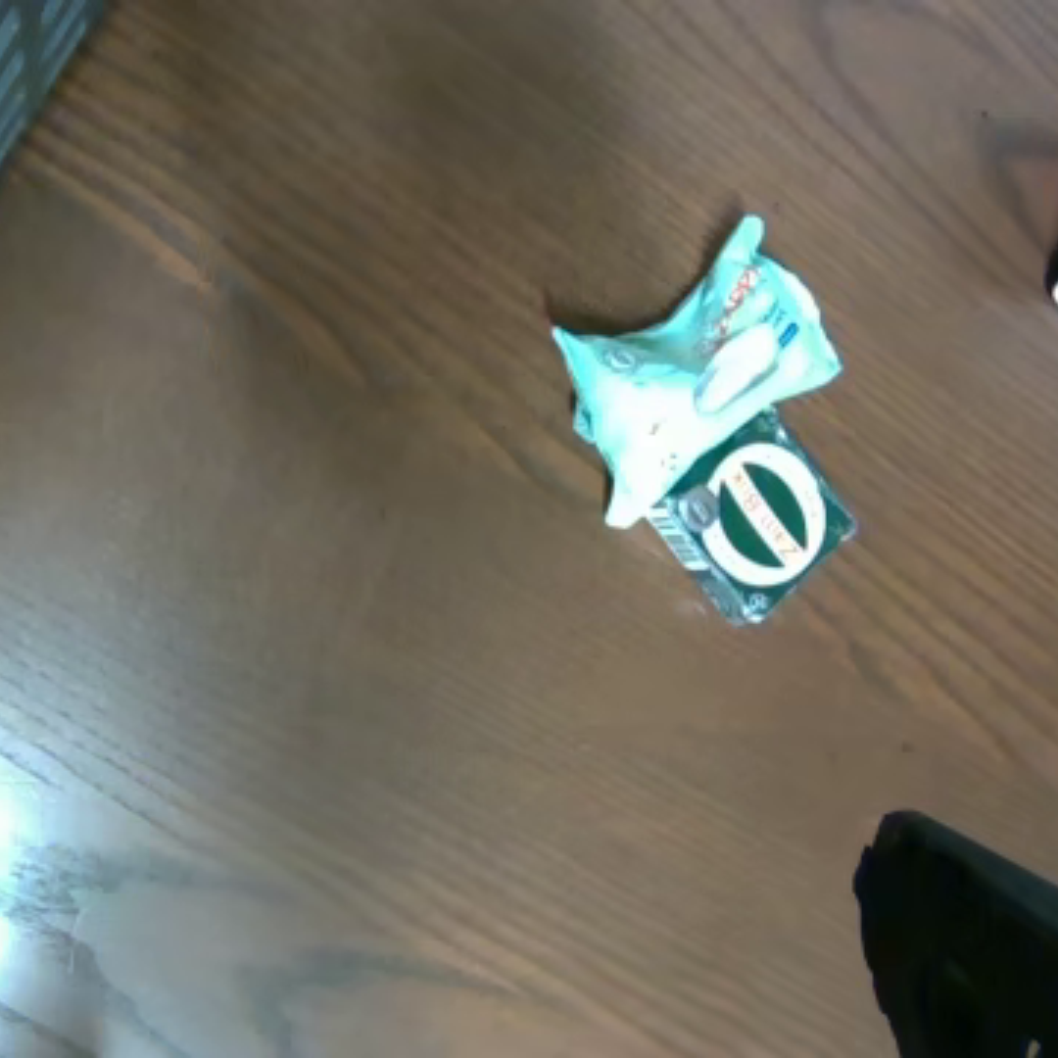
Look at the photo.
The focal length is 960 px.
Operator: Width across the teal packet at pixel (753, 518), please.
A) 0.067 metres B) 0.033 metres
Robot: A)
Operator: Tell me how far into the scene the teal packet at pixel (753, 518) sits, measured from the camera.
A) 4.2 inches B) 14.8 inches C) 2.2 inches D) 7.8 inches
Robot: B)
